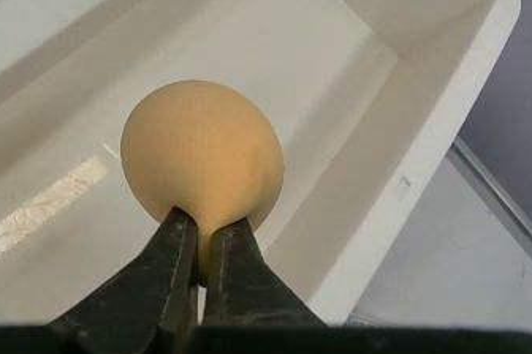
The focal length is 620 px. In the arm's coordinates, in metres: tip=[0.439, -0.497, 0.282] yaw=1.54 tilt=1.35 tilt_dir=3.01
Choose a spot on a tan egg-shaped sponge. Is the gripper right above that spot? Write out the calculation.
Tan egg-shaped sponge: pixel (201, 149)
Where the gripper would land: (211, 224)
Error right in the image: about -0.008 m
Error up in the image: about 0.013 m
Image right, in the arm's axes = (cos(yaw), sin(yaw)) = (cos(1.54), sin(1.54)) = (0.031, 1.000)
Image up, in the arm's axes = (-sin(yaw), cos(yaw)) = (-1.000, 0.031)
Move = error right * image right + error up * image up = -0.008 * (0.031, 1.000) + 0.013 * (-1.000, 0.031) = (-0.013, -0.008) m
Target = tip + move = (0.439, -0.497) + (-0.013, -0.008) = (0.426, -0.505) m
Length of the move = sqrt((-0.013)^2 + (-0.008)^2) = 0.015 m
Lined up (within 0.02 m)? 0.015 < 0.02, so yes
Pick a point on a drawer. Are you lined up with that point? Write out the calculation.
Drawer: pixel (331, 5)
Where the gripper would land: (211, 224)
Error right in the image: about 0.095 m
Error up in the image: about 0.156 m
Image right, in the arm's axes = (cos(yaw), sin(yaw)) = (cos(1.54), sin(1.54)) = (0.031, 1.000)
Image up, in the arm's axes = (-sin(yaw), cos(yaw)) = (-1.000, 0.031)
Move = error right * image right + error up * image up = 0.095 * (0.031, 1.000) + 0.156 * (-1.000, 0.031) = (-0.153, 0.100) m
Target = tip + move = (0.439, -0.497) + (-0.153, 0.100) = (0.286, -0.397) m
Length of the move = sqrt((-0.153)^2 + 0.100^2) = 0.183 m
Lined up (within 0.02 m)? 0.183 >= 0.02, so no
